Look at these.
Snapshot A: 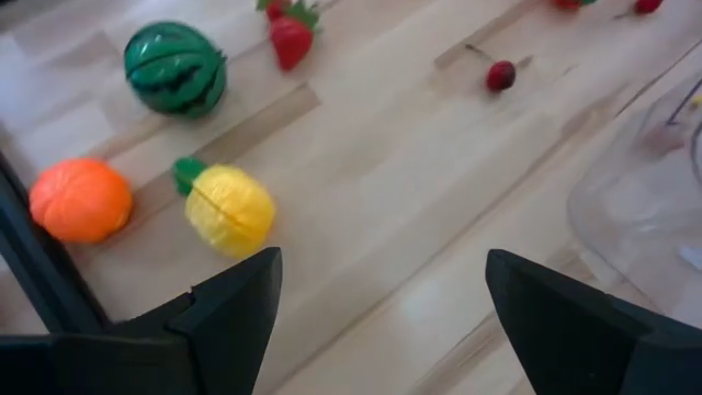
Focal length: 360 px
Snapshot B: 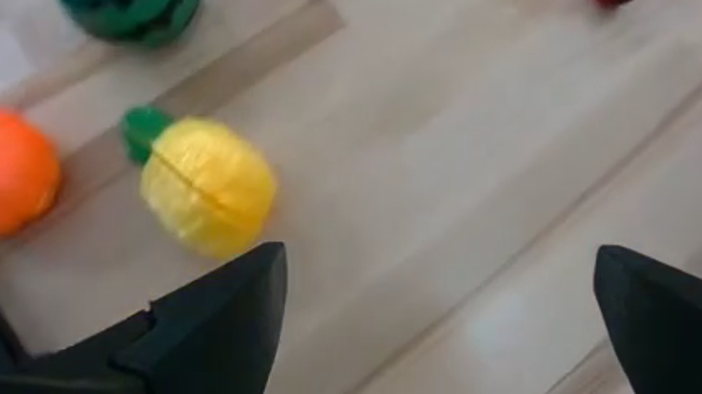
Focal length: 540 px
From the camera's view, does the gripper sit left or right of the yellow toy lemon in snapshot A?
right

